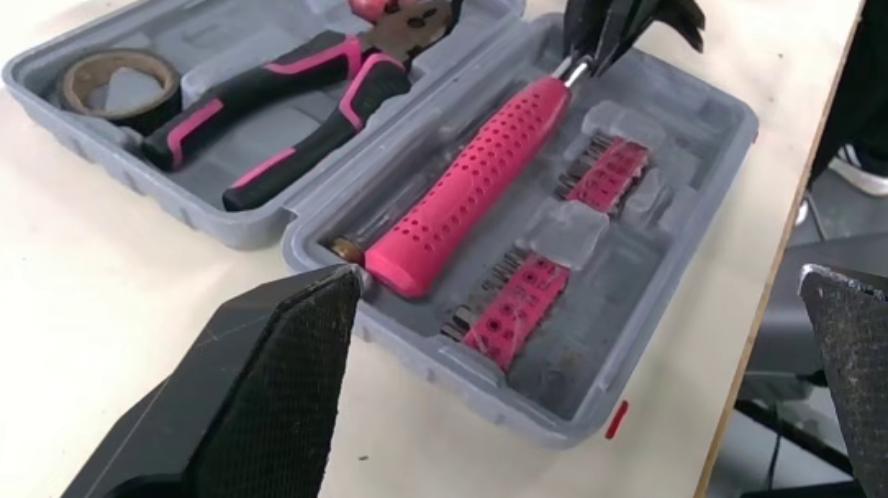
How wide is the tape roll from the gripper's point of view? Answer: Roughly 1.7 in
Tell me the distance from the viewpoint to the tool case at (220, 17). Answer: Roughly 11.2 in
